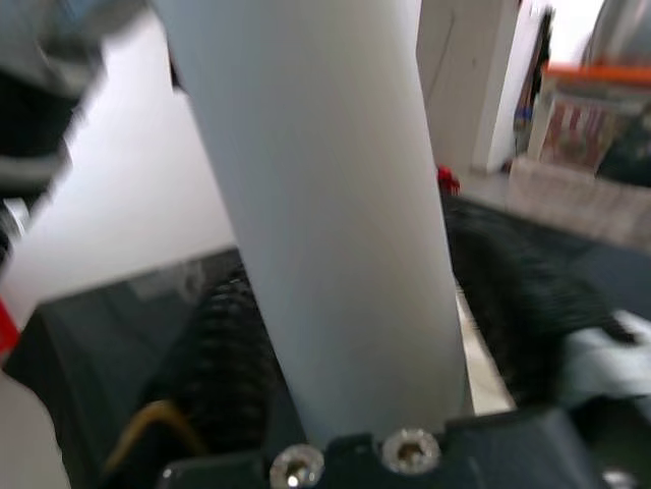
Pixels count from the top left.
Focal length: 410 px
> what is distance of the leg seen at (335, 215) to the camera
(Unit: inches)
2.8 in.
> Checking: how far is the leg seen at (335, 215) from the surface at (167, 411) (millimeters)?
46 mm.
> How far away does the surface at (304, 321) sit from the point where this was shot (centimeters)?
7.3 cm.
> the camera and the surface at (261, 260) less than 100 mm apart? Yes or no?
Yes.
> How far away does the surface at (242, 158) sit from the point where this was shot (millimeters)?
74 mm.
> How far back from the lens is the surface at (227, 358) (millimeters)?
76 mm.
